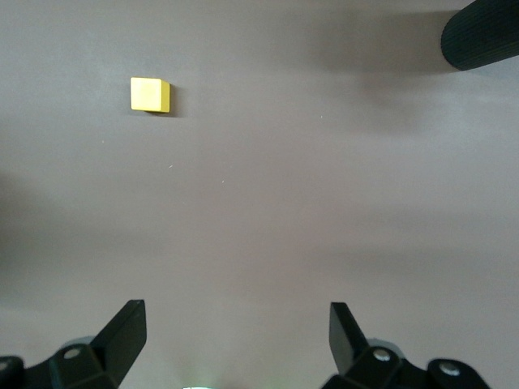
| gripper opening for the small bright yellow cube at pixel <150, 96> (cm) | 6 |
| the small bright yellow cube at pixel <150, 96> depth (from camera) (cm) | 50 |
